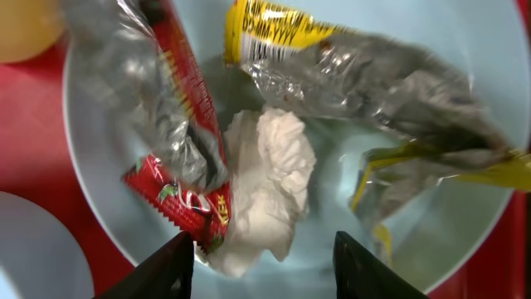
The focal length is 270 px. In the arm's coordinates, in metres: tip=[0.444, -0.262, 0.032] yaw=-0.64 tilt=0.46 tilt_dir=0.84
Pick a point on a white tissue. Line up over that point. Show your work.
White tissue: pixel (271, 154)
Going straight down, the gripper lands at: (263, 245)
Offset right in the image ≈ 0.003 m
Offset up in the image ≈ 0.032 m
Image right, in the arm's axes = (cos(yaw), sin(yaw)) = (cos(-0.64), sin(-0.64)) = (0.802, -0.597)
Image up, in the arm's axes = (-sin(yaw), cos(yaw)) = (0.597, 0.802)
Move = offset right * image right + offset up * image up = 0.003 * (0.802, -0.597) + 0.032 * (0.597, 0.802) = (0.022, 0.024) m
Goal = tip + move = (0.444, -0.262) + (0.022, 0.024) = (0.466, -0.238) m
Distance to move = sqrt(0.022^2 + 0.024^2) = 0.033 m
Lined up before moving (within 0.02 m)? 0.033 >= 0.02, so no
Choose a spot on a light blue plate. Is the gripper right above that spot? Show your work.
Light blue plate: pixel (470, 29)
Going straight down, the gripper lands at: (263, 245)
Offset right in the image ≈ 0.089 m
Offset up in the image ≈ 0.086 m
Image right, in the arm's axes = (cos(yaw), sin(yaw)) = (cos(-0.64), sin(-0.64)) = (0.802, -0.597)
Image up, in the arm's axes = (-sin(yaw), cos(yaw)) = (0.597, 0.802)
Move = offset right * image right + offset up * image up = 0.089 * (0.802, -0.597) + 0.086 * (0.597, 0.802) = (0.123, 0.016) m
Goal = tip + move = (0.444, -0.262) + (0.123, 0.016) = (0.567, -0.246) m
Distance to move = sqrt(0.123^2 + 0.016^2) = 0.124 m
Lined up (within 0.02 m)? 0.124 >= 0.02, so no
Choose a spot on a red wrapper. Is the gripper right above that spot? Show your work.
Red wrapper: pixel (197, 212)
Going straight down, the gripper lands at: (263, 245)
Offset right in the image ≈ -0.022 m
Offset up in the image ≈ 0.012 m
Image right, in the arm's axes = (cos(yaw), sin(yaw)) = (cos(-0.64), sin(-0.64)) = (0.802, -0.597)
Image up, in the arm's axes = (-sin(yaw), cos(yaw)) = (0.597, 0.802)
Move = offset right * image right + offset up * image up = -0.022 * (0.802, -0.597) + 0.012 * (0.597, 0.802) = (-0.010, 0.023) m
Goal = tip + move = (0.444, -0.262) + (-0.010, 0.023) = (0.434, -0.239) m
Distance to move = sqrt((-0.010)^2 + 0.023^2) = 0.025 m
Lined up (within 0.02 m)? 0.025 >= 0.02, so no
